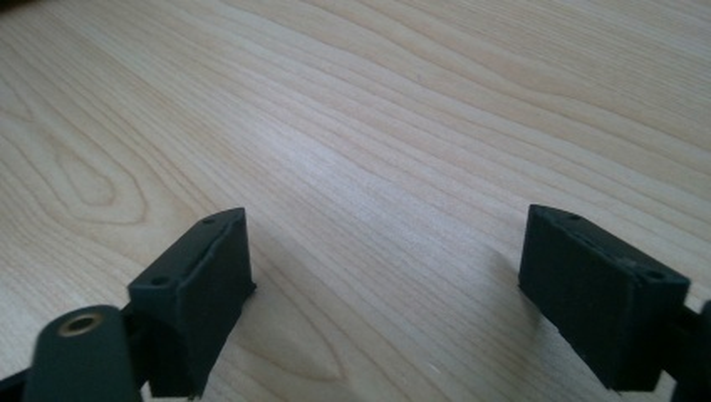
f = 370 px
> How much farther than the point at (x=586, y=327) is the point at (x=183, y=69) from the camera? Round it.
3 in
> The point at (x=160, y=97) or the point at (x=441, y=240): which one is farther away from the camera?
the point at (x=160, y=97)
> What depth does the camera see the point at (x=322, y=36) at? Round it.
6 in
